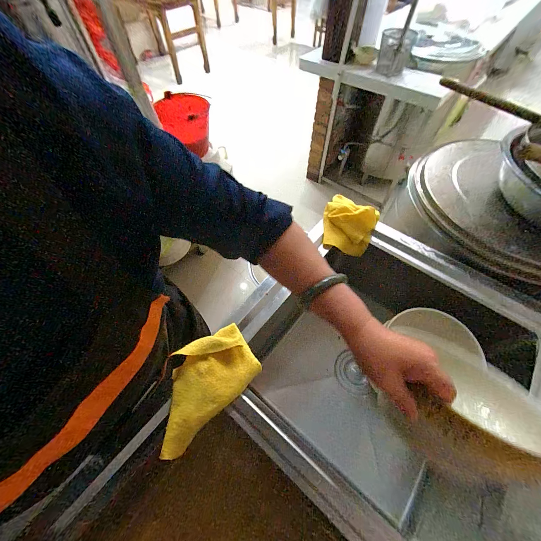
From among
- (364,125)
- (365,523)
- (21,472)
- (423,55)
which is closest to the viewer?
(21,472)

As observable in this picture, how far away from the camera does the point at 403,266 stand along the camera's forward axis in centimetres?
61.4

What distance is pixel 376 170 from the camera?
6.386 ft

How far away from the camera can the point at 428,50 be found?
134.6 cm

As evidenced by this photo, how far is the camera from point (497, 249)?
1.849 ft

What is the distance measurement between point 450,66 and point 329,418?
1973mm

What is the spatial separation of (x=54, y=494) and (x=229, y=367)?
0.983 ft

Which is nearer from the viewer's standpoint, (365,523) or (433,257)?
(365,523)

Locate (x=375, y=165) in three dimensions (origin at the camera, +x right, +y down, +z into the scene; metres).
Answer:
(0.838, -0.835, 1.905)

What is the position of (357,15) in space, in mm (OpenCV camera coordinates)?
(435, -1279, 1200)

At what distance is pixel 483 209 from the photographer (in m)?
0.607

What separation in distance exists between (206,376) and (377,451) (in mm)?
445

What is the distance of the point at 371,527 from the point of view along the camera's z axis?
0.341 meters

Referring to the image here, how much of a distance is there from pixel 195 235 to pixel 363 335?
235 mm

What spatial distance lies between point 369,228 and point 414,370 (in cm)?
43.4

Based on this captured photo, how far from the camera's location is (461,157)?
2.385 ft

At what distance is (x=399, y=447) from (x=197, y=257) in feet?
4.187

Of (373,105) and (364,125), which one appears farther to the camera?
(364,125)

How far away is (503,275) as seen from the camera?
1.812 ft

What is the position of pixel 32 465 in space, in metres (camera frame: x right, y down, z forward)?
(-0.191, 0.157, 0.192)

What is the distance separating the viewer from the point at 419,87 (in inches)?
58.92

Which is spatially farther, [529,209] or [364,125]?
[364,125]

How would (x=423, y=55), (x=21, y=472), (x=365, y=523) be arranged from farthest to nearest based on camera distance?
(x=423, y=55) > (x=365, y=523) > (x=21, y=472)
